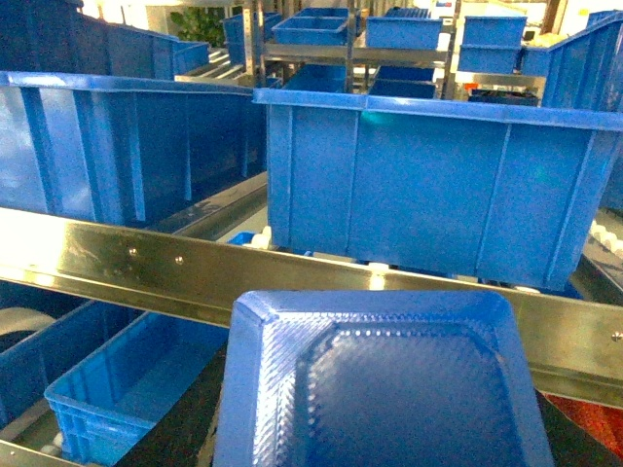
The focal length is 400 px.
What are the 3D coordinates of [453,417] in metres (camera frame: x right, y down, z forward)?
(0.021, 0.028, 0.062)

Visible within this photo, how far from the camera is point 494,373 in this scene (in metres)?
0.064

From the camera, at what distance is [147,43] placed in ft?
3.738

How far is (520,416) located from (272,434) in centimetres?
3.9

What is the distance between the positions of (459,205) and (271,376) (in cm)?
34.4

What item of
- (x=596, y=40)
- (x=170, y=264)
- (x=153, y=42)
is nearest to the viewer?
(x=170, y=264)

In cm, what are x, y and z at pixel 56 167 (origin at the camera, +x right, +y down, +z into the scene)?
(-28.0, -8.0, 41.4)

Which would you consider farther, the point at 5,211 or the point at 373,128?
the point at 5,211

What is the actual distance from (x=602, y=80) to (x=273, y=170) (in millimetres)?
640

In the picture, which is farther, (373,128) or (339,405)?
(373,128)

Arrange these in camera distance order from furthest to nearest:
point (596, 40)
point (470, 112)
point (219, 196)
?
point (596, 40) > point (219, 196) > point (470, 112)

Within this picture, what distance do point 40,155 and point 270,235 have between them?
25.1 centimetres

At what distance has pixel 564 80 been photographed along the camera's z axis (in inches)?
34.27

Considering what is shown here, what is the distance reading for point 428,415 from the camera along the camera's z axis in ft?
0.204

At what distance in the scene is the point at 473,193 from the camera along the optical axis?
36.7cm

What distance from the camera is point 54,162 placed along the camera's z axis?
0.412m

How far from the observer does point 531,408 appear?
62 millimetres

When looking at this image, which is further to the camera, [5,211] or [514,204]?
[5,211]

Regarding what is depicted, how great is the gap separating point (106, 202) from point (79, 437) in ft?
1.756

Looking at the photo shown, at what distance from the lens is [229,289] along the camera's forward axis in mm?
390

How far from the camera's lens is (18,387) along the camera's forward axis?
2.644 ft

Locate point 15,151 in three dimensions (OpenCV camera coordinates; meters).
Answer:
(-0.336, -0.101, 0.430)

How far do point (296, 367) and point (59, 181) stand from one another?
0.457 meters
